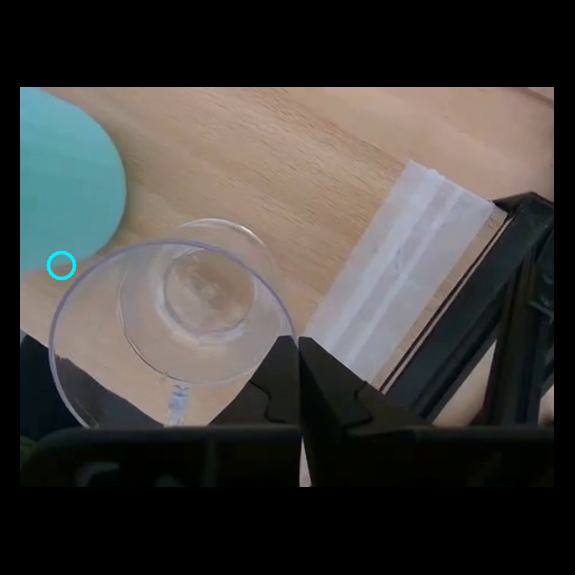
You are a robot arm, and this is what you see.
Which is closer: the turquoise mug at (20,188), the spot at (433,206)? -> turquoise mug at (20,188)
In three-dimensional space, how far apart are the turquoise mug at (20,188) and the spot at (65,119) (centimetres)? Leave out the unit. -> 4.5
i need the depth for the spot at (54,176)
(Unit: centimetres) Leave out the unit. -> 13.4
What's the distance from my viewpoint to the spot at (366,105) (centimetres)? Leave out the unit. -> 30.8
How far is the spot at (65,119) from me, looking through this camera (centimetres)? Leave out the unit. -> 14.6
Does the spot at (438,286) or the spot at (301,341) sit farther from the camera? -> spot at (438,286)
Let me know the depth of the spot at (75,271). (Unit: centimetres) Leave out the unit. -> 21.0
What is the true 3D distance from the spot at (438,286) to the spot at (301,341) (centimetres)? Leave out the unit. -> 9.7
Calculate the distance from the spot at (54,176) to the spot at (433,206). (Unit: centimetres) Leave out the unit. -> 15.8
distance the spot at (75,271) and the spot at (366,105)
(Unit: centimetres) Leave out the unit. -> 26.1
